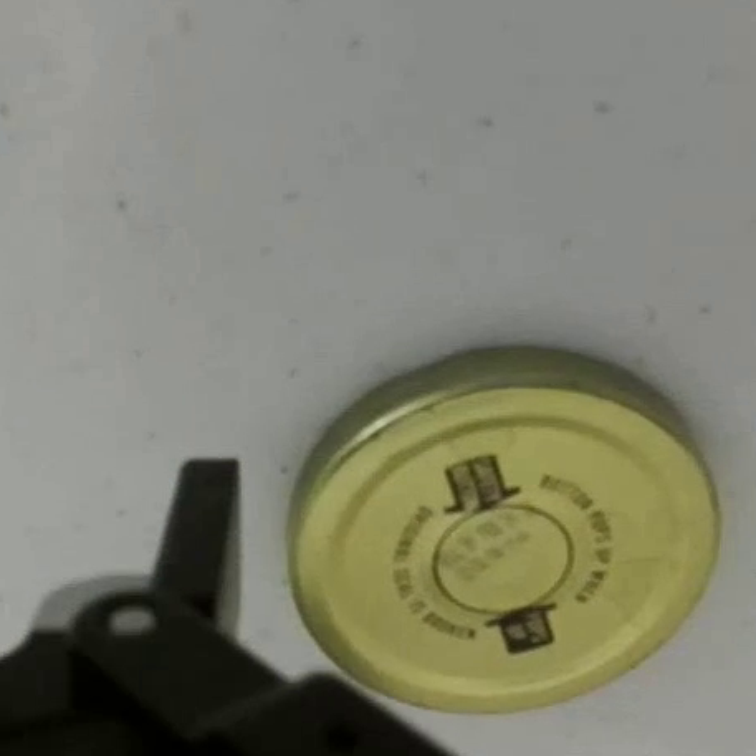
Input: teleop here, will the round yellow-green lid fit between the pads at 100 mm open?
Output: Yes
